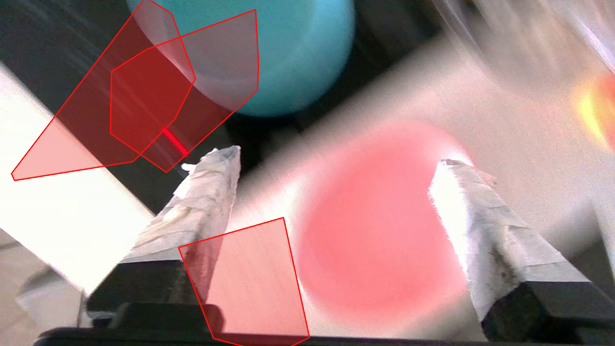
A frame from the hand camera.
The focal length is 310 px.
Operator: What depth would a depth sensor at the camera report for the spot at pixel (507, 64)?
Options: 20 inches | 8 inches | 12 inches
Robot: 12 inches
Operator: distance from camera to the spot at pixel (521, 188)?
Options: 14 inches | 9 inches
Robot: 14 inches
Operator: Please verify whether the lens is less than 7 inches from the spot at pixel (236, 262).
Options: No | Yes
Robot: No
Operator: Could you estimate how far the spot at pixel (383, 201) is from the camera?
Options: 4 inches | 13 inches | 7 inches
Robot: 13 inches
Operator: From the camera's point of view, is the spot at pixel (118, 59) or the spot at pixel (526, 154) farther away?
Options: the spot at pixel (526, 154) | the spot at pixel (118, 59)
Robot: the spot at pixel (526, 154)
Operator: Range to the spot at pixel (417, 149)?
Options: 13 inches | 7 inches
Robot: 13 inches
